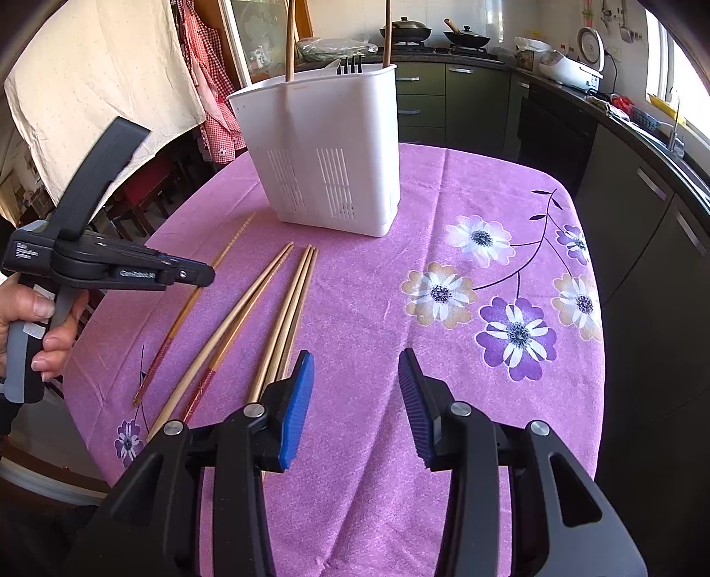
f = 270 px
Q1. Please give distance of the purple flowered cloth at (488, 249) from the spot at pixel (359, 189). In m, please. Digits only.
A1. 0.133

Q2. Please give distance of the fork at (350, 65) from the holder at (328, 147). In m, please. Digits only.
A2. 0.082

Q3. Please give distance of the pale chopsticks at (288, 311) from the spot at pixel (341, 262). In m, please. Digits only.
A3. 0.067

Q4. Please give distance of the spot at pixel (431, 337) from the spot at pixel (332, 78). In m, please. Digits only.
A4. 0.195

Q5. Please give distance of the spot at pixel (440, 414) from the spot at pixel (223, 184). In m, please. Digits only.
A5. 0.460

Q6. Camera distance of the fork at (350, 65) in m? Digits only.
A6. 0.171

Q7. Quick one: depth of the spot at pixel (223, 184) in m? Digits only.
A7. 0.398

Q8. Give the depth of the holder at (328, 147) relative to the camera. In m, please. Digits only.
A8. 0.192

